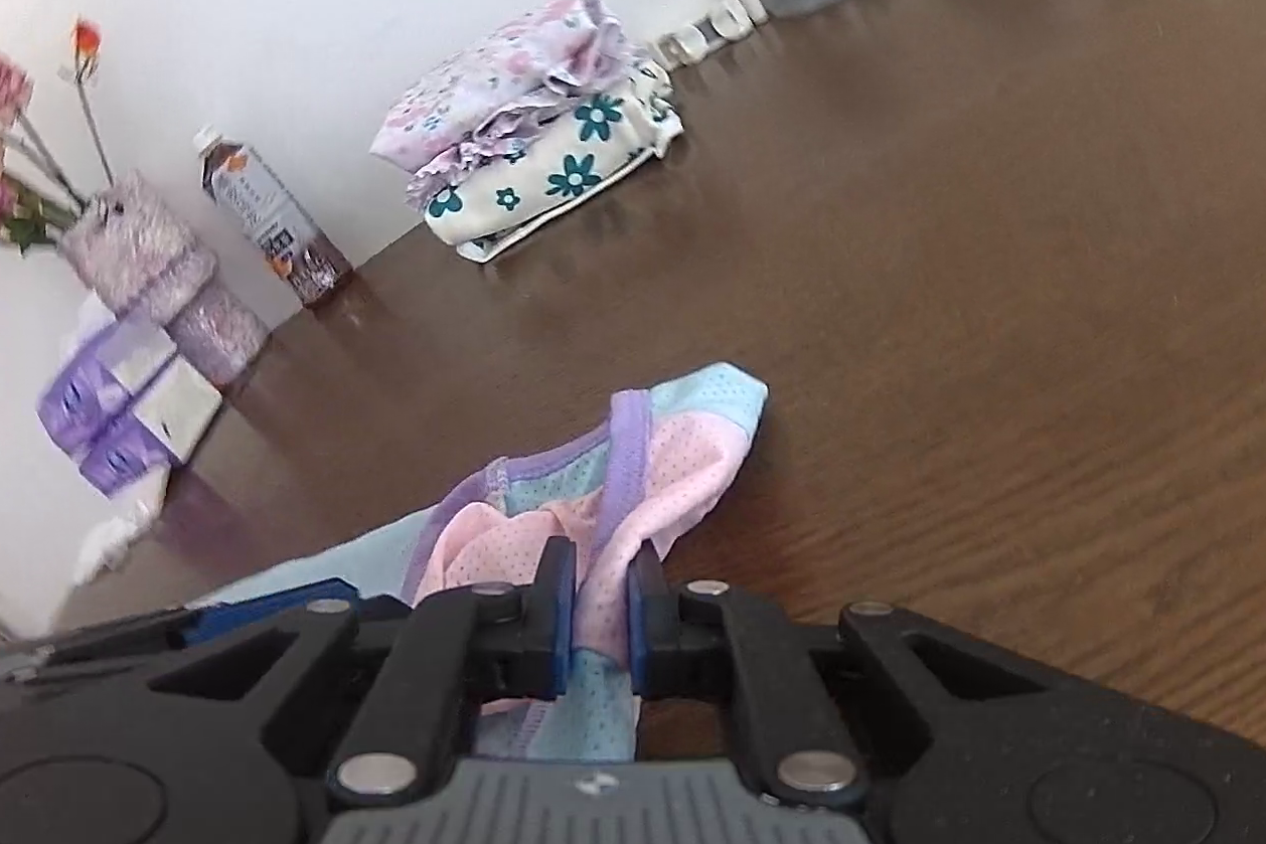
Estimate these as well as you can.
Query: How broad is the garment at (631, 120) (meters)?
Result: 0.049 meters
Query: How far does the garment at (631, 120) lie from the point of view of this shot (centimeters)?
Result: 42.9 centimeters
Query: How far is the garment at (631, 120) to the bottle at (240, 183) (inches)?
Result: 16.2 inches
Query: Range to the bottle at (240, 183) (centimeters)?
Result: 63.4 centimeters
